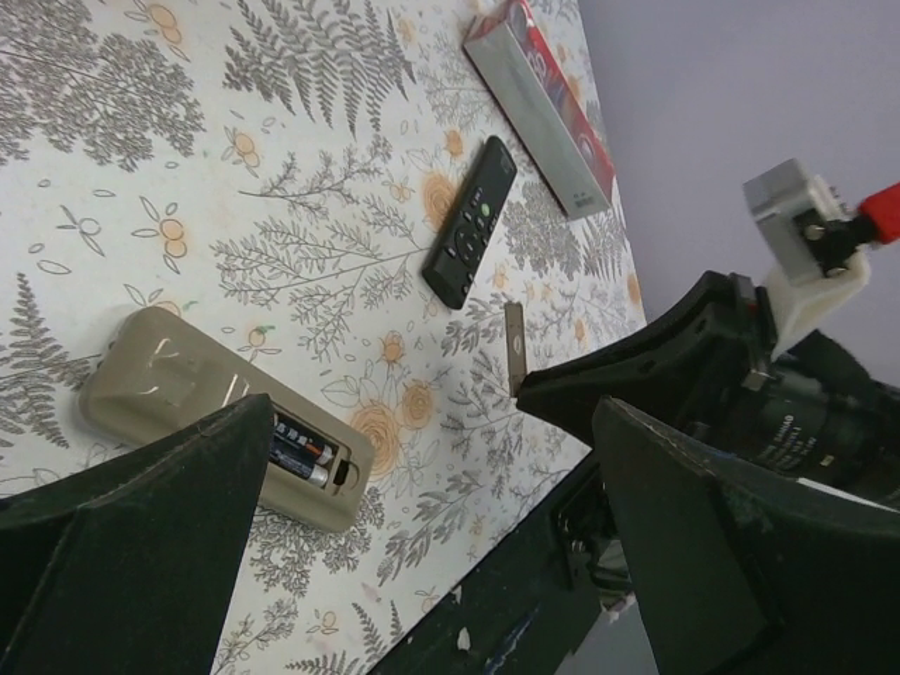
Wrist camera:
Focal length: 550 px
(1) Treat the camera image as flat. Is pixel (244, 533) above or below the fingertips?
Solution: Below.
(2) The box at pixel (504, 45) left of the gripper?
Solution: No.
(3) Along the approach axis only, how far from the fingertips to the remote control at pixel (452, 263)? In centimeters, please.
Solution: Approx. 18.5 cm.
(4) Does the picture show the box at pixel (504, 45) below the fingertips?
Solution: No.
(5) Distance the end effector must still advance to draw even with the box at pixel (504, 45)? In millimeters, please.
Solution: Approx. 358 mm.
